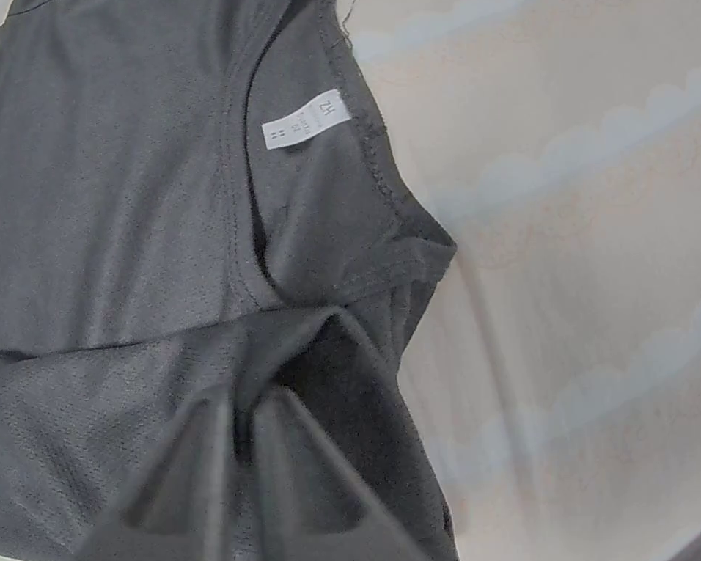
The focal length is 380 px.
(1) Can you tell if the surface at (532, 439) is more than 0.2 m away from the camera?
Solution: No.
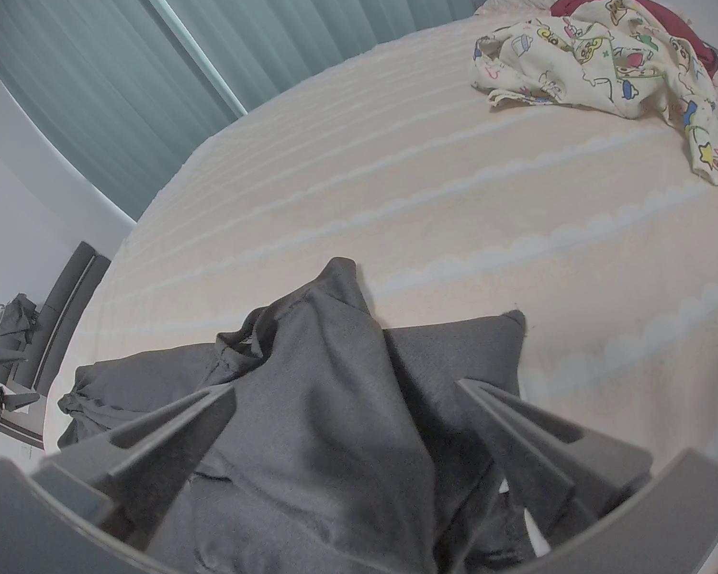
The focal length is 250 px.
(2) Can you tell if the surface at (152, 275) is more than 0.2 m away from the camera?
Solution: Yes.
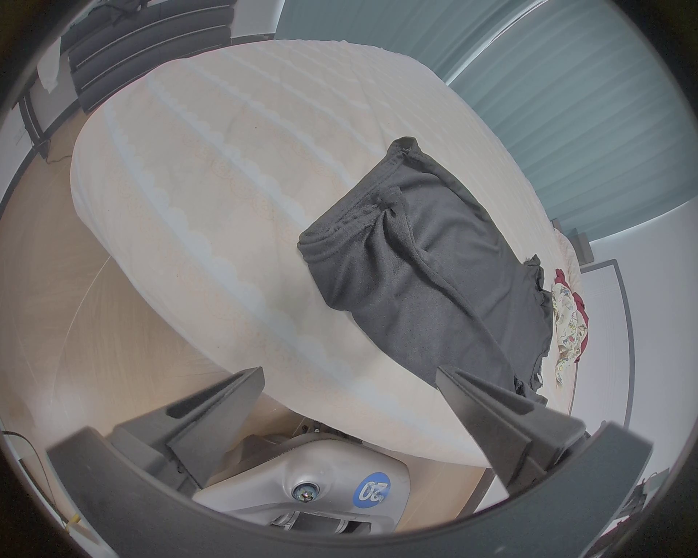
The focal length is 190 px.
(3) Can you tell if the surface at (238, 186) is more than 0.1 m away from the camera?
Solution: Yes.
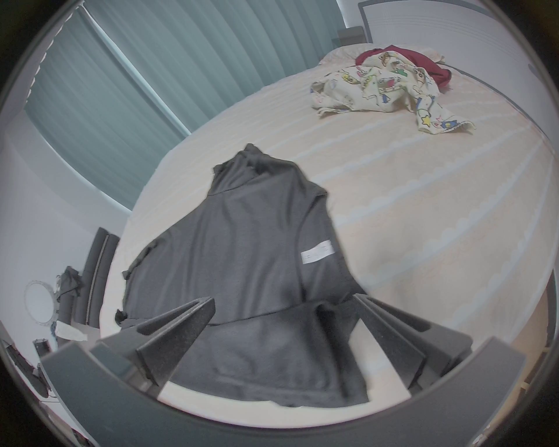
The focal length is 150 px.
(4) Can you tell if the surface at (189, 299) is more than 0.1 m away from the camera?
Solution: Yes.
